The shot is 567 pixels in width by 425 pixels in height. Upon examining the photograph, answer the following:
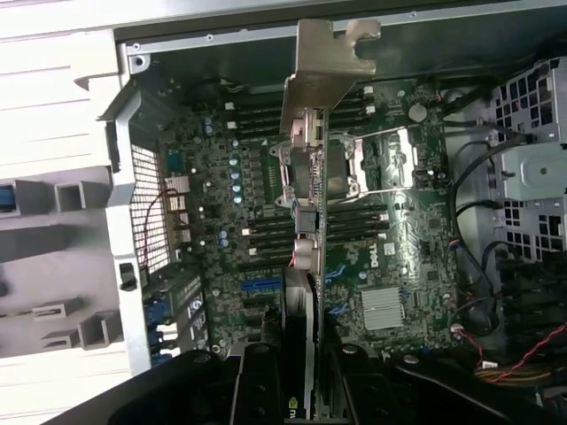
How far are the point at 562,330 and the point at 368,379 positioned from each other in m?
0.325

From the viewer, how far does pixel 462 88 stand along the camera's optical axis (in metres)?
0.393

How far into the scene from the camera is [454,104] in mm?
391

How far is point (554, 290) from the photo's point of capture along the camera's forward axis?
0.312m

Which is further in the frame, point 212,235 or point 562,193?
point 212,235

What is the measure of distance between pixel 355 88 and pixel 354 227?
15.0cm

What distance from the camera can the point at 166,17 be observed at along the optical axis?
0.394 m

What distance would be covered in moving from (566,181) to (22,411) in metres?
0.632

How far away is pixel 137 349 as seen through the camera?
9.45 inches

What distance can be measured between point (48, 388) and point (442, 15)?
54.9 cm

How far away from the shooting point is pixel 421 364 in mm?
97

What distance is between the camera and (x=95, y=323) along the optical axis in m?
0.381

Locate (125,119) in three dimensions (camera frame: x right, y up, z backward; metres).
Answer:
(-0.113, 0.070, -0.249)

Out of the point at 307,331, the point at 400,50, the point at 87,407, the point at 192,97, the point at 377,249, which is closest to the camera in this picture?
the point at 87,407

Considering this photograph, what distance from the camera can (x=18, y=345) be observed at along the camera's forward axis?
405mm

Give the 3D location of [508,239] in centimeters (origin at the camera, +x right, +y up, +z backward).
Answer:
(25.6, -2.6, -39.1)

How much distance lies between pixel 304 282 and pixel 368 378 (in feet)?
0.175

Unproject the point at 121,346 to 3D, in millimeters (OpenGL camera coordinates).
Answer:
(-190, -154, -409)

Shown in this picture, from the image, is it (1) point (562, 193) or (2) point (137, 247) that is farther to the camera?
(1) point (562, 193)

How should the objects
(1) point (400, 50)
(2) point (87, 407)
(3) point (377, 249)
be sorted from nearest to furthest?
(2) point (87, 407), (1) point (400, 50), (3) point (377, 249)

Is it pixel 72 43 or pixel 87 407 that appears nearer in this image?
pixel 87 407

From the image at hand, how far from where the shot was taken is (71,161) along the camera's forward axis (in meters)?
0.404

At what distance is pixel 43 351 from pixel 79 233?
14.1cm
